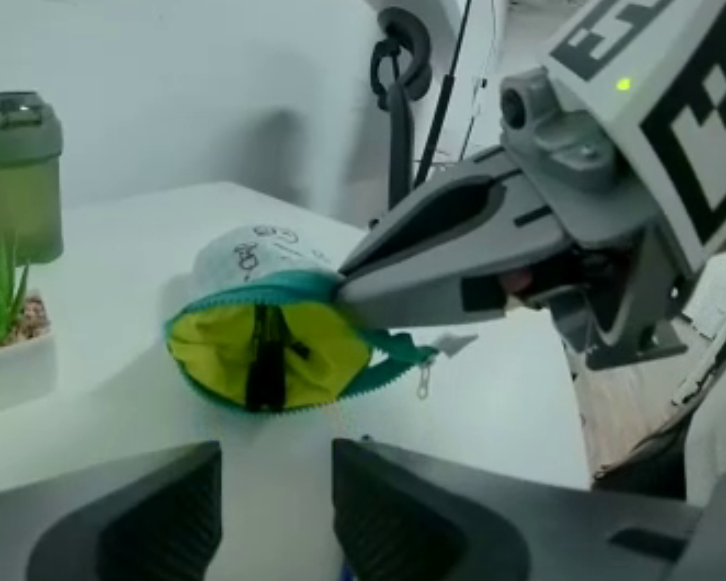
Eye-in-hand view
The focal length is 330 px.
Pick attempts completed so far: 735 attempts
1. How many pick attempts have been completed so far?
So far, 735 pick attempts have been completed.
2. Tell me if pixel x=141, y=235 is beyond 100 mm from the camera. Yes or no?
yes
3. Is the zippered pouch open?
Yes, it is.
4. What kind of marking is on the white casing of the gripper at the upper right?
It has black-and-white square patterns, like printed tracking markers.
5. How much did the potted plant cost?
The photo can't show what the plant cost, so I can't tell.
